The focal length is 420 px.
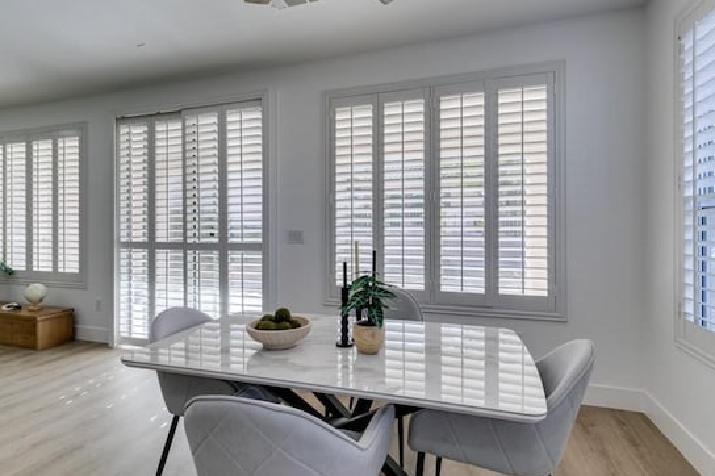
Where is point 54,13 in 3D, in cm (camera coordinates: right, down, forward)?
(-204, -151, 269)

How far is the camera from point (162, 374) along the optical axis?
191 centimetres

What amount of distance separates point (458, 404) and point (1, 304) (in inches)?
227

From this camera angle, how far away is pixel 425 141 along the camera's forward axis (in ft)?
10.6

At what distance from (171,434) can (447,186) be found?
237 cm

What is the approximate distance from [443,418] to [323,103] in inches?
108

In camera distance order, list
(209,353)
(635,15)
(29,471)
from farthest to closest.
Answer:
(635,15) > (29,471) > (209,353)

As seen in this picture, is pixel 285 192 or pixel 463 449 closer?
pixel 463 449

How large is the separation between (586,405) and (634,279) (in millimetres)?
924

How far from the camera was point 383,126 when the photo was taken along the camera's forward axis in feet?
10.9

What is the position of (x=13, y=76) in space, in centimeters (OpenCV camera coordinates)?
(-331, -155, 385)

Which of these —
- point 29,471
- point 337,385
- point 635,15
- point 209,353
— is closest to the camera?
point 337,385

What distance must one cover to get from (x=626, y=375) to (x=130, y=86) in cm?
500

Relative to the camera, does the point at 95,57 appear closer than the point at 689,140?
No

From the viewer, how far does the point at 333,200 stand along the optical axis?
11.5 ft

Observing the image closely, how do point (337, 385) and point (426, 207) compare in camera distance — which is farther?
point (426, 207)

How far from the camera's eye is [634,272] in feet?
9.34

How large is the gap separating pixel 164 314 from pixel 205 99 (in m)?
2.53

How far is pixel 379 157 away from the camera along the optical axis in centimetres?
334

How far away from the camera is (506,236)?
3040mm

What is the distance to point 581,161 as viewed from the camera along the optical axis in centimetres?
289

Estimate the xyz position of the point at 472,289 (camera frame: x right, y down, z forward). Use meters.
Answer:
(0.85, 0.38, 3.14)

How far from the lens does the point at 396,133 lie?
3.29m
